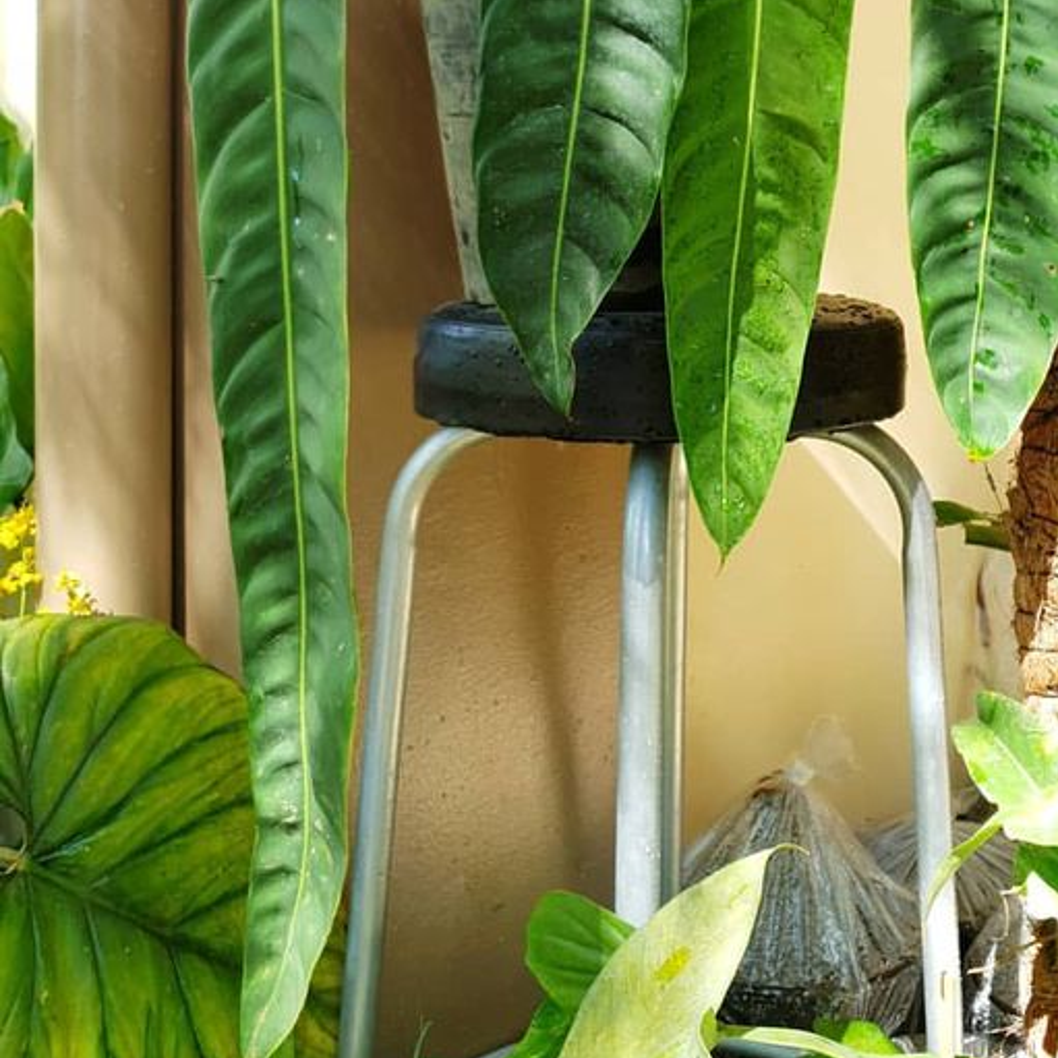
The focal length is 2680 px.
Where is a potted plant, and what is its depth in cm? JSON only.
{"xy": [711, 5], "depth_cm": 139.0}
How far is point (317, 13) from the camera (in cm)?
137.3
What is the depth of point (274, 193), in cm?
136.8
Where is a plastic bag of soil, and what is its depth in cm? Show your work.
Pixel: (814, 914)
Opposite edges: (760, 781), (885, 1032)
Apparent span = sqrt((885 - 760)^2 + (1032 - 781)^2) = 280 px
True span: about 20.2 cm
Distance = focal length * true span / apparent span = 2680 * 20.2 / 280 = 193.3 cm
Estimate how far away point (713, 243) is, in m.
1.361
